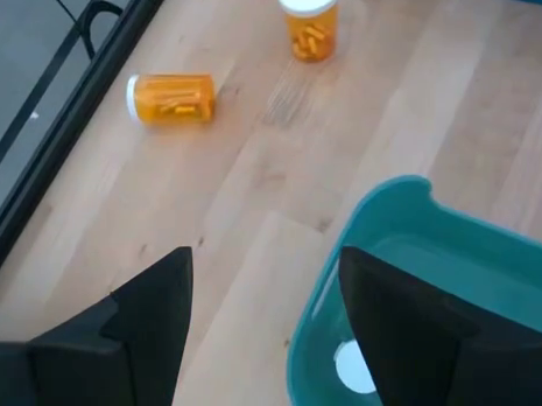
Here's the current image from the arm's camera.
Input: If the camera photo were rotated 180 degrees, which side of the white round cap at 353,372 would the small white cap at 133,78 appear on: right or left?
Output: right
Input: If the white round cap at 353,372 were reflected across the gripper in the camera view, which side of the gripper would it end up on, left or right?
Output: left
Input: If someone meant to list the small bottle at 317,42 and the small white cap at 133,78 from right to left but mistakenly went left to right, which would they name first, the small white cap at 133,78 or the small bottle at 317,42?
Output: the small white cap
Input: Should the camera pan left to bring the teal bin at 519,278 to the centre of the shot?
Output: no
